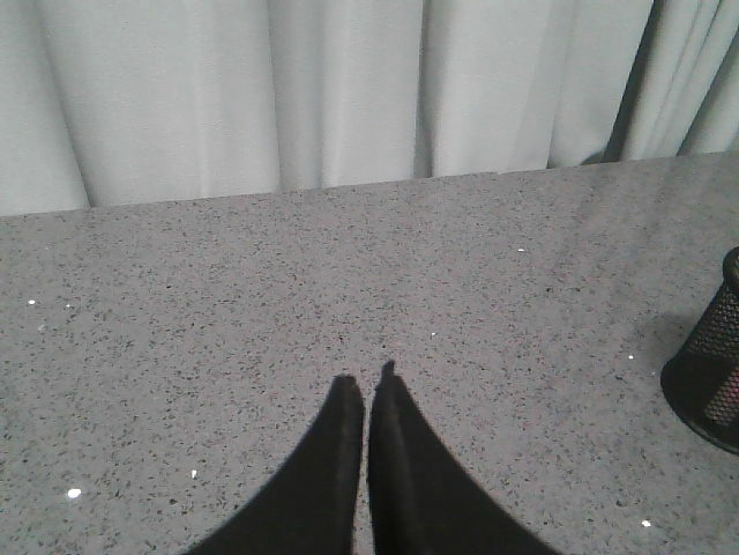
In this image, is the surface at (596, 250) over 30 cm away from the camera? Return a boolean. true
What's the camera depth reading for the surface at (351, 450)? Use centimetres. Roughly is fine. 8 cm
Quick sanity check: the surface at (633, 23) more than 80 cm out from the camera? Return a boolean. false
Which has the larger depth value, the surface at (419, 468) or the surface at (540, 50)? the surface at (540, 50)
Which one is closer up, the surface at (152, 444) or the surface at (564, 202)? the surface at (152, 444)
